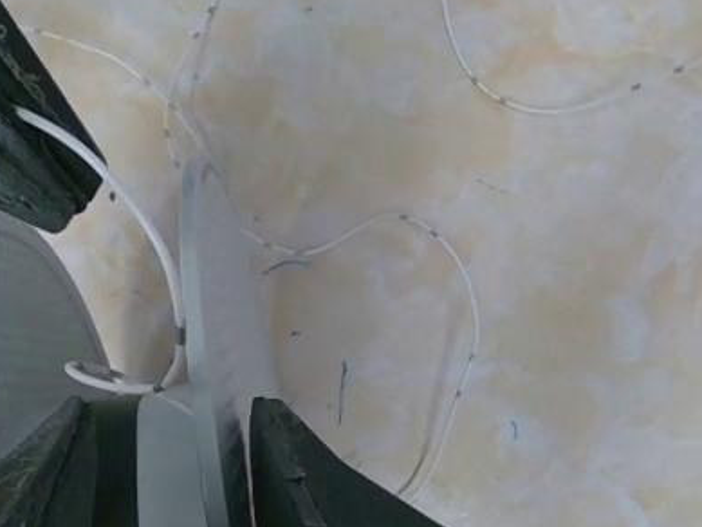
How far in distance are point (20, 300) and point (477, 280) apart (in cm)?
18.6

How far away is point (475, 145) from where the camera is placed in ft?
1.076

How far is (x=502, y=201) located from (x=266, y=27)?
120mm

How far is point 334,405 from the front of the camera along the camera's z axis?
0.311 m

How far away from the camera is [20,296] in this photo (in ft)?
0.625

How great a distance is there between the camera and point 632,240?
0.325 meters

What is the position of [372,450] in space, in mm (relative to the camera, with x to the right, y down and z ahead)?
(8, 73, 309)

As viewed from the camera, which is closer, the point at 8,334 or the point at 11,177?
the point at 11,177

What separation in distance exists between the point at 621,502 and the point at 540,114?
0.497ft

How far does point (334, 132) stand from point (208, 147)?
0.052 m

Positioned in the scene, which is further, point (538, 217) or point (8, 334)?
point (538, 217)

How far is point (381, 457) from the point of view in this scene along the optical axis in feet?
1.013

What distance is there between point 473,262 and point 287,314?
7.5 cm

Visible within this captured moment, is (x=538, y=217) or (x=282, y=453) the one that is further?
(x=538, y=217)

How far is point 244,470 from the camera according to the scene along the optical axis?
0.137 meters

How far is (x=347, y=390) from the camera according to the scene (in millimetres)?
312

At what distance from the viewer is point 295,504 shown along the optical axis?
0.093 meters

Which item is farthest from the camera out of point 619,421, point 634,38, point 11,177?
point 634,38

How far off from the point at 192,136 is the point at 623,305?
182 mm

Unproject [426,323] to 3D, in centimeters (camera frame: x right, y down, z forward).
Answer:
(2.8, 2.4, 31.7)

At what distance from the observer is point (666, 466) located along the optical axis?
0.313 m

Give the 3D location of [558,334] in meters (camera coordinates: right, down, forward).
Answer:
(0.077, 0.028, 0.318)

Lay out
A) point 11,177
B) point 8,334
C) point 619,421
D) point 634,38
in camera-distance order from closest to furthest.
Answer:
point 11,177 < point 8,334 < point 619,421 < point 634,38
